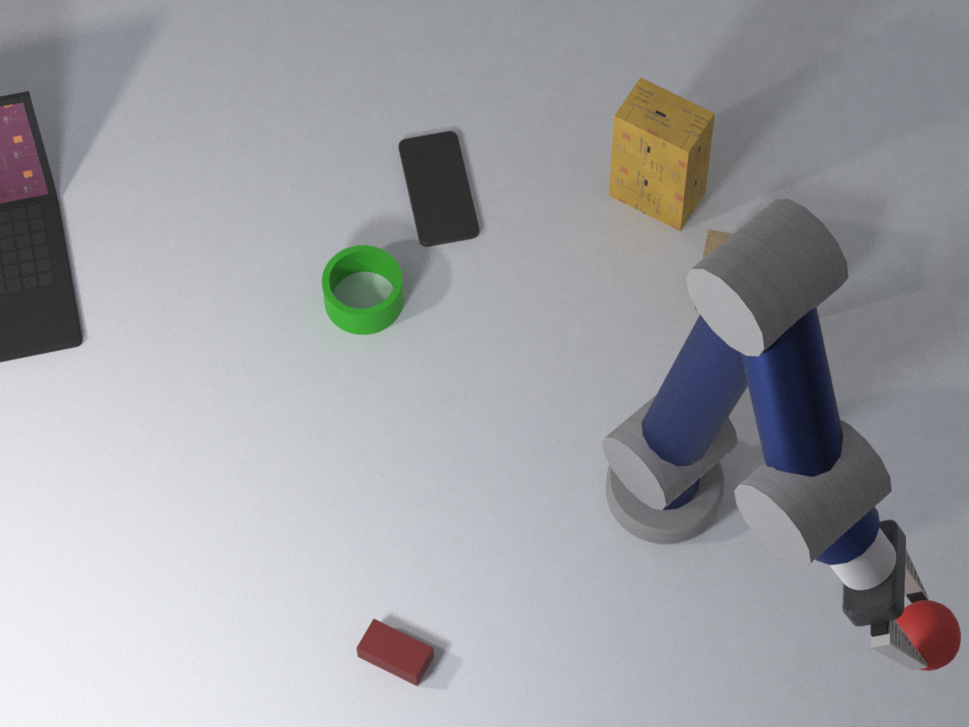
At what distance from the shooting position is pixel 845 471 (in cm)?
244.4

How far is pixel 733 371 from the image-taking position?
2532 mm

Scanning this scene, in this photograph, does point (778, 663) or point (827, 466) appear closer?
point (827, 466)

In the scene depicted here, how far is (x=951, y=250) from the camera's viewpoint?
3120mm

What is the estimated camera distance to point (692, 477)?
2.839 m

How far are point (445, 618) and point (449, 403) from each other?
264 millimetres

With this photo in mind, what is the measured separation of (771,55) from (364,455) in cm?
72.9

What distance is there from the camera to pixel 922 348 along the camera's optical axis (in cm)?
306.0

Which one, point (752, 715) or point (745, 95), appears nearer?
point (752, 715)

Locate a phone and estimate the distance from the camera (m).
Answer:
[438, 189], 3.157 m

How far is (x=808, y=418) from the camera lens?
2.418 metres

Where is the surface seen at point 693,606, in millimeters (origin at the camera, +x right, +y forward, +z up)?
(230, 2915, -267)

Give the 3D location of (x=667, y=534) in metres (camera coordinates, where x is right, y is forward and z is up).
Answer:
(0.202, 2.921, -0.188)

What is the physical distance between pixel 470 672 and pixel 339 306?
1.498 feet

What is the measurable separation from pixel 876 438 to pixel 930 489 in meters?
0.085

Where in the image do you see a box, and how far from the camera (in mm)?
[660,153], 3016 mm

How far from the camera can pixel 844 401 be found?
9.940ft

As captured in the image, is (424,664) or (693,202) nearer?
(424,664)

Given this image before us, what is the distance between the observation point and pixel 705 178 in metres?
3.123
